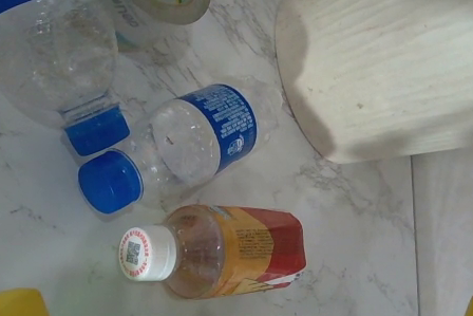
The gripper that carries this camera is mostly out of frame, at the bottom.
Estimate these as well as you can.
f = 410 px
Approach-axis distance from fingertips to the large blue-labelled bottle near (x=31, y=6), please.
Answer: 11.7cm
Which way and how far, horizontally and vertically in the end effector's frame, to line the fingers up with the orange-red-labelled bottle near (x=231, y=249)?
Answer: left: 1.4cm, then down: 7.8cm
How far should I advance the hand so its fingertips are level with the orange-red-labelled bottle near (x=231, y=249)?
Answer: 12.1cm
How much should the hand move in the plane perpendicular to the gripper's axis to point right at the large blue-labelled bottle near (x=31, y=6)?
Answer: left: 9.6cm, then up: 5.3cm
